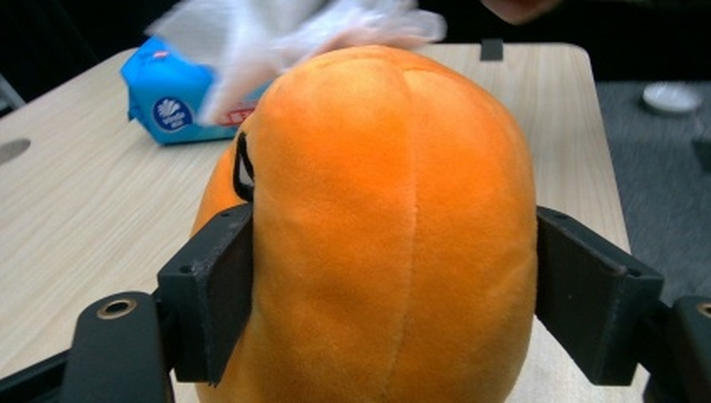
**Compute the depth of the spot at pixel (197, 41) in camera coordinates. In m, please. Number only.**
0.118

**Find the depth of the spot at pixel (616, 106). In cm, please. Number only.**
132.1

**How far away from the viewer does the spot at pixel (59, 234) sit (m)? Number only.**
0.254

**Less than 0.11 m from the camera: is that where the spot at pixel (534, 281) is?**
yes

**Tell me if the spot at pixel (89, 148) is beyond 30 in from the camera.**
no

